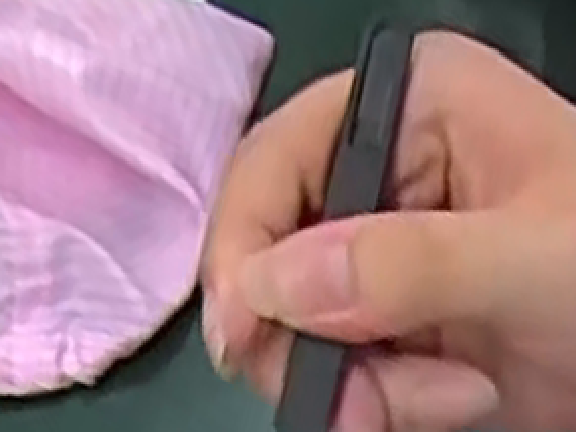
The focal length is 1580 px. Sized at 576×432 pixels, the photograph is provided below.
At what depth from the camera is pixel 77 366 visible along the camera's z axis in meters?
0.445

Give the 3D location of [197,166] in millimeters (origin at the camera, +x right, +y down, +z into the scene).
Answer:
(-27, -15, 467)

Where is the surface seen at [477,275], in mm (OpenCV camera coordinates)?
(33, 10, 278)

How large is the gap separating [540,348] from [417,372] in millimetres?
23

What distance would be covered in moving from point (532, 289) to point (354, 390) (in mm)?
39

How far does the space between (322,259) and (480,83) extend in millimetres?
51

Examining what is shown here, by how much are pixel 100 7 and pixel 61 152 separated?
7.7cm

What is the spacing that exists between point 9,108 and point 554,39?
220 millimetres

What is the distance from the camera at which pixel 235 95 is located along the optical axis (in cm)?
49.4

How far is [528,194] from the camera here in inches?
11.58

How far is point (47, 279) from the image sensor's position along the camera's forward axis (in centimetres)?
45.0

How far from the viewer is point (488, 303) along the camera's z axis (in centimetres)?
28.0

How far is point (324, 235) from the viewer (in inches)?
11.14

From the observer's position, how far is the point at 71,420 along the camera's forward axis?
0.440m

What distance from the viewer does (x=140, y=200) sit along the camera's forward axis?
1.572 ft

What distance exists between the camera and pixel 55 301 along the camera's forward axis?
450 mm

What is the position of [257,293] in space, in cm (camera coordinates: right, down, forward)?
(-0.5, 1.4, 28.3)

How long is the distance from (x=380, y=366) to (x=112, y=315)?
0.165m
